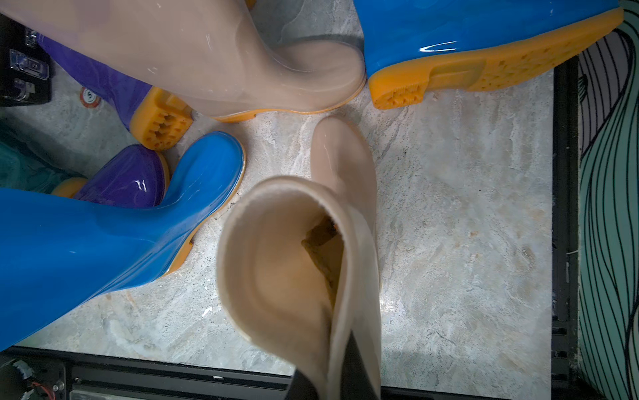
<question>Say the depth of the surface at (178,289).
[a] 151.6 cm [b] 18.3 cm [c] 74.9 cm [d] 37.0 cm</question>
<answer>d</answer>
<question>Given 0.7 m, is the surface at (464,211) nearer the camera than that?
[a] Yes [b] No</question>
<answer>a</answer>
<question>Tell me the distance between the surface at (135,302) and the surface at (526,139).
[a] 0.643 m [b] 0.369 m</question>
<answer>a</answer>
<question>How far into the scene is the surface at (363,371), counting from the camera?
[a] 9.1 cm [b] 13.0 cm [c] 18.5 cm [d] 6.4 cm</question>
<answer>d</answer>
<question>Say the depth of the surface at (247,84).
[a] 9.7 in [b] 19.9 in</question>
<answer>a</answer>
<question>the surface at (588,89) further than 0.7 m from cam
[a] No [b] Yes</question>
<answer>a</answer>
